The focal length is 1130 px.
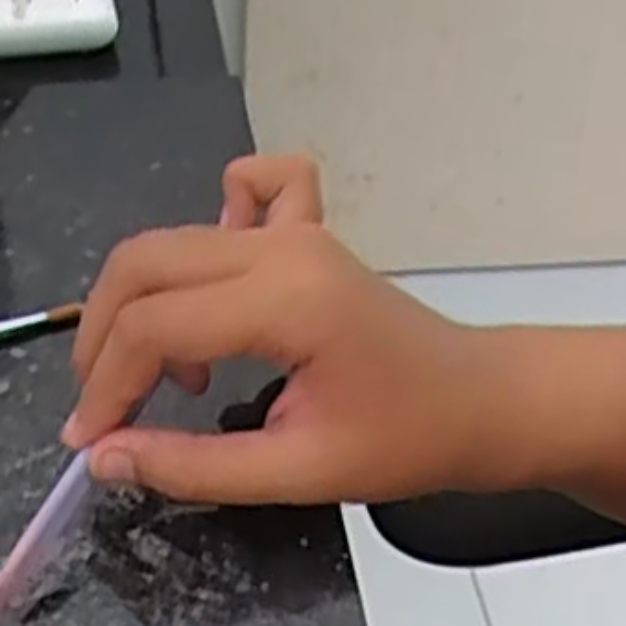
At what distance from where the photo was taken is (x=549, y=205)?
1699 mm

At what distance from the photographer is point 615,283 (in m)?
1.71

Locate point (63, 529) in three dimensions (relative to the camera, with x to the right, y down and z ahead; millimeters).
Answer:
(-67, 58, 301)

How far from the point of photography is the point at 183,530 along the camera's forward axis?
1.012 feet

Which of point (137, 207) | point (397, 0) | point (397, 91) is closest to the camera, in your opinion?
point (137, 207)

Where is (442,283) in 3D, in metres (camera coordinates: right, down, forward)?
(0.183, -0.042, 1.634)

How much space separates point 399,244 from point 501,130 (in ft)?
0.91

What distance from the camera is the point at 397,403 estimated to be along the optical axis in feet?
0.98

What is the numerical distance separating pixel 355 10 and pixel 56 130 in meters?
0.85

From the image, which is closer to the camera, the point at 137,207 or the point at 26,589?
the point at 26,589

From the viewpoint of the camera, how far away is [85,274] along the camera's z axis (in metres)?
0.39

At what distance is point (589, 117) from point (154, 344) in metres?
1.34

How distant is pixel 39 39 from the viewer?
53.3cm

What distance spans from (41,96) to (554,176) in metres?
1.25

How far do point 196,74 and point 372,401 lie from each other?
255mm

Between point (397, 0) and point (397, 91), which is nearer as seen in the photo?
point (397, 0)

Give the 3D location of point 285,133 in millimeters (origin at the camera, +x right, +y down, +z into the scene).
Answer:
(-37, -238, 1502)

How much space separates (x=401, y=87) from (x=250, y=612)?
112.4cm

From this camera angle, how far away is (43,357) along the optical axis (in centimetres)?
35.7

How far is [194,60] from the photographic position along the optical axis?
52.0 centimetres

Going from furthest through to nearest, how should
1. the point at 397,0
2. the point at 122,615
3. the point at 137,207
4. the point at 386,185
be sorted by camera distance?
the point at 386,185 → the point at 397,0 → the point at 137,207 → the point at 122,615

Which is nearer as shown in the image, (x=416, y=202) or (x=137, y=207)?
(x=137, y=207)

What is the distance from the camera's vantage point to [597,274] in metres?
1.69
